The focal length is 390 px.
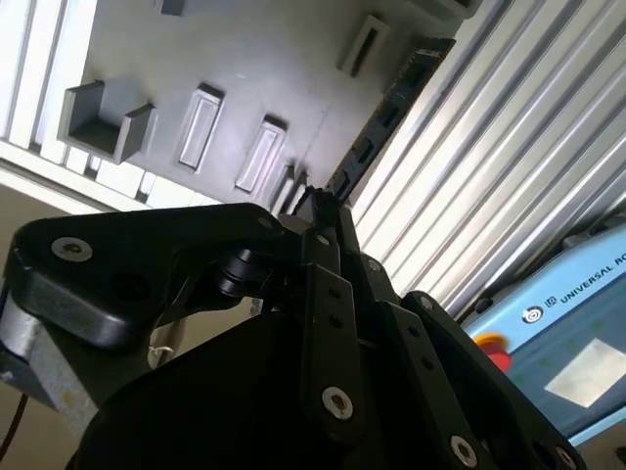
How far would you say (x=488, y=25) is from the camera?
0.253 meters

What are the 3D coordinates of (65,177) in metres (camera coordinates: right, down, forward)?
(-0.187, -0.043, 0.291)

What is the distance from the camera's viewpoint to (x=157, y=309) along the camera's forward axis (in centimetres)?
7.0

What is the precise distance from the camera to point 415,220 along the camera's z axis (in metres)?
0.319

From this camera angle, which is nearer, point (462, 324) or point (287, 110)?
point (287, 110)

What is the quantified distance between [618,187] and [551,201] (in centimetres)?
5.4

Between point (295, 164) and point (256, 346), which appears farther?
point (295, 164)

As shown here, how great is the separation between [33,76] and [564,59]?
0.361 m

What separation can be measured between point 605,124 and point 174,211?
1.068 ft

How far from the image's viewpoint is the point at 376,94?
26.3 centimetres

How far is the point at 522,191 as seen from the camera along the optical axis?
308 millimetres

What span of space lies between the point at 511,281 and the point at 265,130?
0.839 ft

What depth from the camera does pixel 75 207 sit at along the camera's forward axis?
11.89 inches

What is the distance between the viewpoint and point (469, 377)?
9.4 centimetres

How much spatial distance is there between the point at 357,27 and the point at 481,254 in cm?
21.1

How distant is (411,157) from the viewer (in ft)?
0.960

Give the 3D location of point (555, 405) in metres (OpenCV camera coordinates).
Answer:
(0.244, 0.172, 0.384)

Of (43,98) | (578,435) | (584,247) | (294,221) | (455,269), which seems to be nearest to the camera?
(294,221)

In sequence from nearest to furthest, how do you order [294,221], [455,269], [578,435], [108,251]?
1. [108,251]
2. [294,221]
3. [455,269]
4. [578,435]

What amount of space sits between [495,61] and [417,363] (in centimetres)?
25.6

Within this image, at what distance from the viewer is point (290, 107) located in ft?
0.869

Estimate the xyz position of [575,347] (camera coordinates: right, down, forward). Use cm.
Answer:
(23.9, 10.2, 34.7)

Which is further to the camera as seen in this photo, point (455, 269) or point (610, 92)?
point (455, 269)
